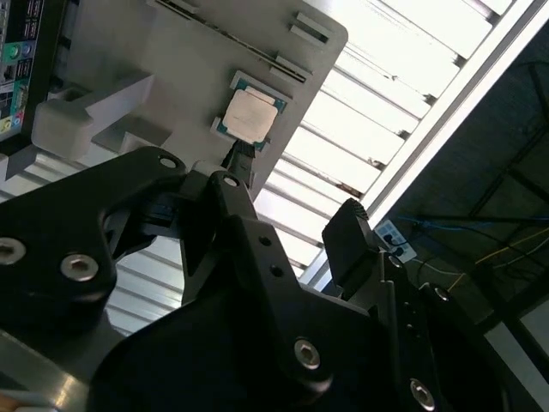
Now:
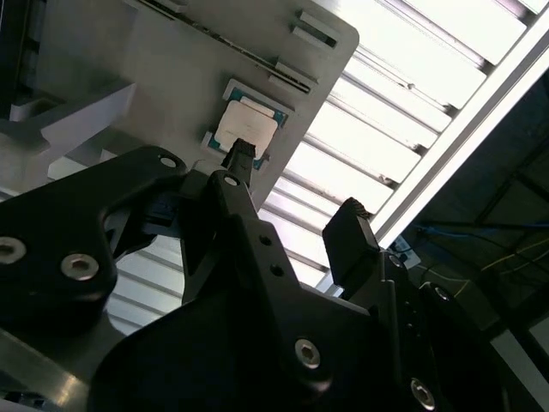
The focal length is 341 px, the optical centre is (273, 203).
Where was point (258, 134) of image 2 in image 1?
[261, 119]
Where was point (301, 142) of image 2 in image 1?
[298, 128]
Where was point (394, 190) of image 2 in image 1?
[381, 171]
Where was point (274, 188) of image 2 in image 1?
[273, 170]
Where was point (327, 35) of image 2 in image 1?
[320, 33]
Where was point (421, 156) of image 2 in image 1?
[405, 140]
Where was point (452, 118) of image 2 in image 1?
[431, 106]
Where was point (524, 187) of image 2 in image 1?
[516, 182]
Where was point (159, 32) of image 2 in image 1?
[175, 29]
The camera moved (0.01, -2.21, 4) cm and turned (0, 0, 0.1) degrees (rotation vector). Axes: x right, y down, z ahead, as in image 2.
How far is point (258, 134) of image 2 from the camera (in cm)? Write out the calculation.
Match in image 1: (261, 119)
Lens distortion: small
Corrected for the turn = (261, 119) rotated by (0, 0, -0.1) degrees = (261, 119)
Shift in y = 119 − 134 = -15 px
Pixels from centre = 119 − 203 = -84 px
Depth = (focal length × move down − pixels from centre × move ahead) / shift = (341 × (-2.21) − (-84) × 4) / (-15) = (-753.61 − (-336)) / (-15) = -417.61 / (-15) = 27.8 cm
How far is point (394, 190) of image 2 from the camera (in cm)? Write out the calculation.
Match in image 1: (381, 171)
Lens distortion: small
Corrected for the turn = (381, 171) rotated by (0, 0, -0.1) degrees = (381, 171)
Shift in y = 171 − 190 = -19 px
Pixels from centre = 171 − 203 = -32 px
Depth = (focal length × move down − pixels from centre × move ahead) / shift = (341 × (-2.21) − (-32) × 4) / (-19) = (-753.61 − (-128)) / (-19) = -625.61 / (-19) = 32.9 cm
